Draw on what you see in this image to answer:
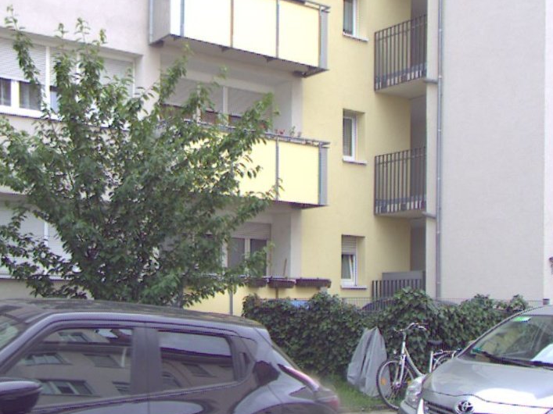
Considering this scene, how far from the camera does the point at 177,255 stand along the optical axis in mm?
10477

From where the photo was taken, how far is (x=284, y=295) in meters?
13.4

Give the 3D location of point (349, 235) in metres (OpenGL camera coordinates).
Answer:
(1.61, -0.66, -18.73)

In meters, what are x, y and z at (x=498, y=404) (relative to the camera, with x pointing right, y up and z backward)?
(1.73, -1.53, -6.51)

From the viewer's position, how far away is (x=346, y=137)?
1899 centimetres

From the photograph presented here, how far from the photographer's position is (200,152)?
39.7 feet

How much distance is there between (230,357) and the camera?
14.4 feet

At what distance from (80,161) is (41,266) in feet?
14.0

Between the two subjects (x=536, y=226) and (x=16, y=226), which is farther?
(x=536, y=226)

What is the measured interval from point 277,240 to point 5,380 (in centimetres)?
1381

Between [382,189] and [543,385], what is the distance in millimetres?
12771

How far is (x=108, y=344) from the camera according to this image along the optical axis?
407cm

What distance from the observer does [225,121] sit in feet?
40.1

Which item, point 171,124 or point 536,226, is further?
point 536,226

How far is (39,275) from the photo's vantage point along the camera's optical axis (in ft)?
35.3

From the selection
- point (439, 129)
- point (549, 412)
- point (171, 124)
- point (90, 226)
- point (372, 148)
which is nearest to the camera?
point (549, 412)

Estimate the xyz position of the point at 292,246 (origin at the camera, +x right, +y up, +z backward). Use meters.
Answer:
(0.29, -0.82, -17.15)

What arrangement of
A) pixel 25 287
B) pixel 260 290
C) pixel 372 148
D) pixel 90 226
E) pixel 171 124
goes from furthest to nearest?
pixel 372 148 > pixel 260 290 > pixel 25 287 > pixel 90 226 > pixel 171 124

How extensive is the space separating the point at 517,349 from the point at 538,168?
7.85 metres

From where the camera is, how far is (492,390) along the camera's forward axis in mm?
6581

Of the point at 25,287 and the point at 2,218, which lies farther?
the point at 25,287

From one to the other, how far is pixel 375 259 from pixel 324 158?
2.70 meters

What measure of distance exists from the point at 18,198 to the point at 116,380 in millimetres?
8158
